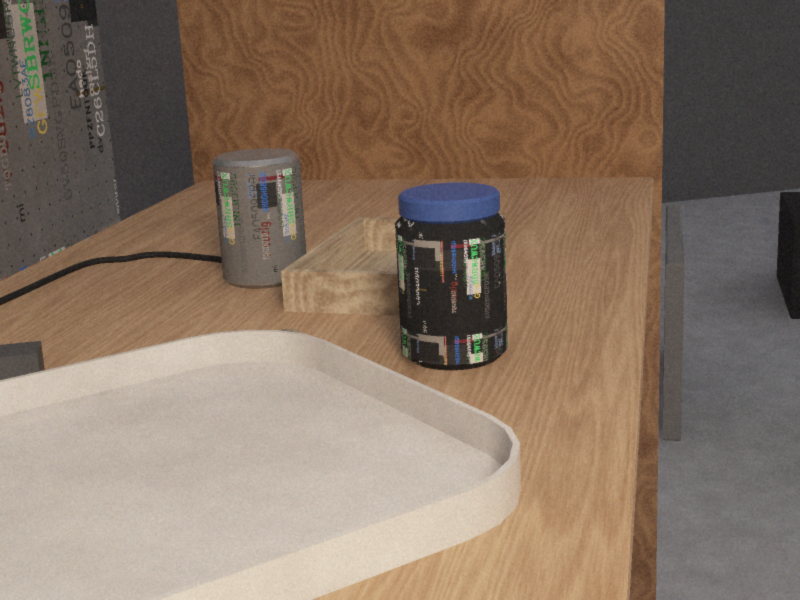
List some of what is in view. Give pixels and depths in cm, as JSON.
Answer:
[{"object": "can", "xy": [259, 215], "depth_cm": 98.0}]

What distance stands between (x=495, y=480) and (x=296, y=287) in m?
0.40

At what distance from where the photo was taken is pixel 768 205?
4.59 m

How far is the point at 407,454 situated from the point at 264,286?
388mm

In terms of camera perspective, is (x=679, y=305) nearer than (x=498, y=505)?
No

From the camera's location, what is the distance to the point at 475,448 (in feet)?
2.12

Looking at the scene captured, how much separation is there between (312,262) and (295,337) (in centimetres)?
18.7

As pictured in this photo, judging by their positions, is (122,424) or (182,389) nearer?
(122,424)

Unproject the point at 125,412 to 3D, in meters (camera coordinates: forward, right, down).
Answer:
(0.724, -0.169, 0.069)

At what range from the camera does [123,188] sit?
4.17 m

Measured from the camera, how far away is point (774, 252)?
388.3 centimetres

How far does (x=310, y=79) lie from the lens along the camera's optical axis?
1466 millimetres

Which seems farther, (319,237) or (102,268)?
(319,237)

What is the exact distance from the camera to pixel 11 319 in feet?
3.11

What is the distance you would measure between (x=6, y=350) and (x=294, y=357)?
0.20 metres

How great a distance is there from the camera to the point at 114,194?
1.58 metres

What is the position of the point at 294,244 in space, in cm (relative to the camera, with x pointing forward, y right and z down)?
(100.2, -9.0, -4.7)

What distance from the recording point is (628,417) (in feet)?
2.25
